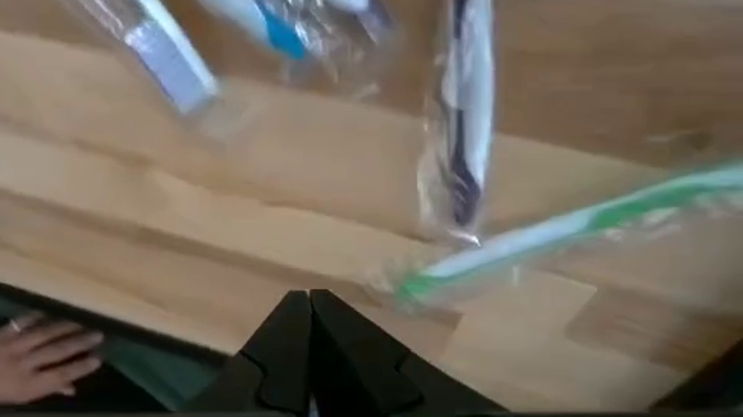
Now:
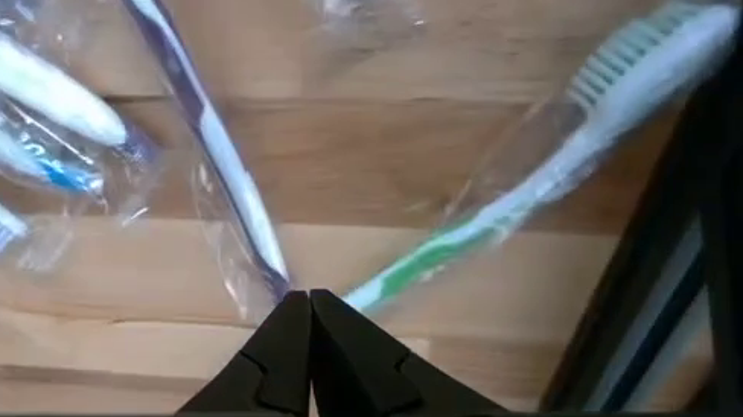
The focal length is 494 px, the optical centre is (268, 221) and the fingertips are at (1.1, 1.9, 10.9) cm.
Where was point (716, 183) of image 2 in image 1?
out of view
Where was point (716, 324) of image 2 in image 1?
out of view
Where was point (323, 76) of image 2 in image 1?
out of view
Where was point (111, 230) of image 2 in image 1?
[311, 107]
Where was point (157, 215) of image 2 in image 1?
[372, 98]
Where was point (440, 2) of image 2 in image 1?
out of view
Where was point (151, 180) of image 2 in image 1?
[378, 58]
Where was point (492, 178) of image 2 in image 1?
out of view
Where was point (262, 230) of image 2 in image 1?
[479, 134]
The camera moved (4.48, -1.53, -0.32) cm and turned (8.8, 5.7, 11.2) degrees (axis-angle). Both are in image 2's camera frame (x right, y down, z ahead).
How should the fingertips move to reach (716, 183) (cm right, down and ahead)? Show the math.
Match in image 1: out of view, so can't triangulate
Depth ≈ 12.0 cm
Right of the camera = (x - centre x) · depth / focal length = (716 - 268) · 12.0 / 494 = 10.9 cm
Down from the camera = (y - centre y) · depth / focal length = (183 - 221) · 12.0 / 494 = -0.9 cm
Offset = (right, down, depth) - fingertips = (10.9, -0.9, 12.0) - (1.1, 1.9, 10.9) = (9.8, -2.8, 1.1) cm
Between the fingers? no
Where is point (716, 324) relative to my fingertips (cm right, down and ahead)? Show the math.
Match in image 1: out of view, so can't triangulate
Depth ≈ 11.8 cm
Right of the camera = (x - centre x) · depth / focal length = (716 - 268) · 11.8 / 494 = 10.7 cm
Down from the camera = (y - centre y) · depth / focal length = (324 - 221) · 11.8 / 494 = 2.5 cm
Offset = (right, down, depth) - fingertips = (10.7, 2.5, 11.8) - (1.1, 1.9, 10.9) = (9.6, 0.6, 0.9) cm
Between the fingers? no
